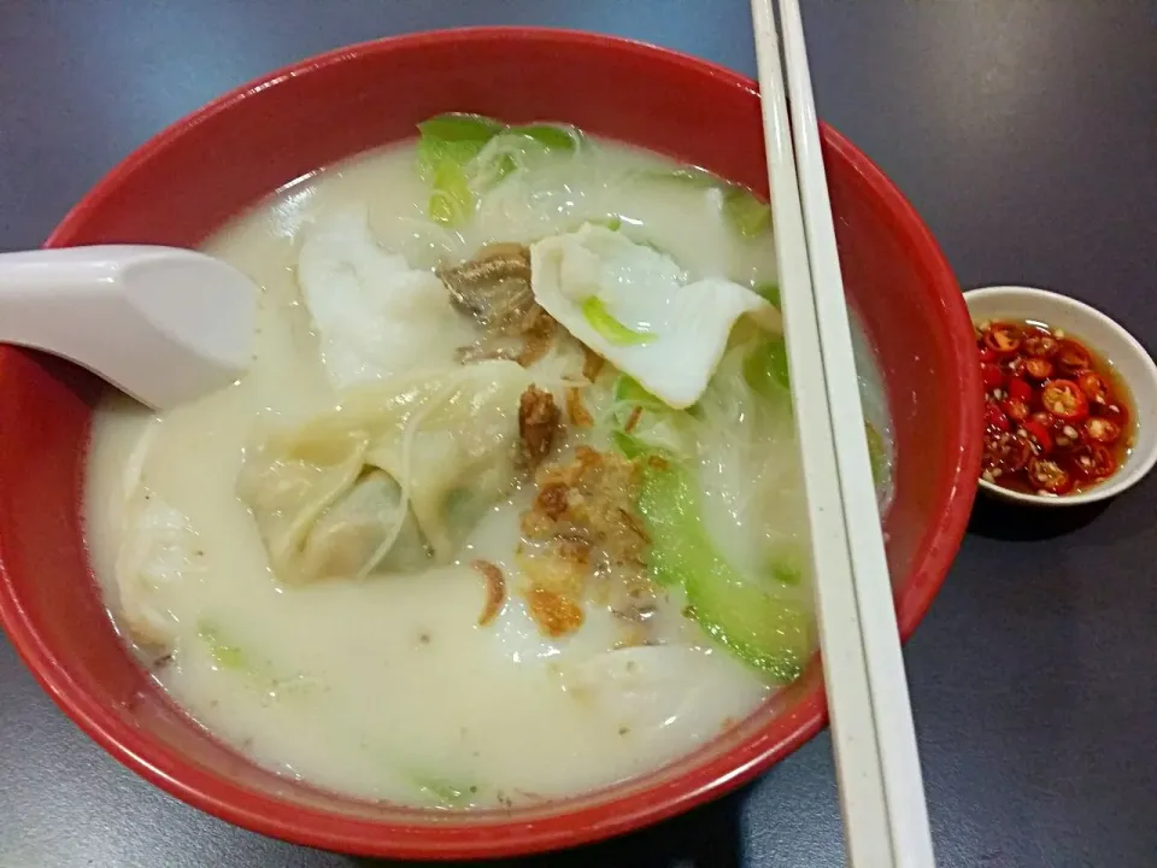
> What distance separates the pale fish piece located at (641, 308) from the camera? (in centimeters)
around 26 cm
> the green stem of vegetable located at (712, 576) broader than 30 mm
no
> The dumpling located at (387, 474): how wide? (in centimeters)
around 4 cm
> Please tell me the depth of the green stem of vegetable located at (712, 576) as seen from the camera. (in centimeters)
around 24 cm
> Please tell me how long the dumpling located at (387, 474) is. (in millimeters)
around 58 mm
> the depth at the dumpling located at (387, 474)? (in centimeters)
around 25 cm
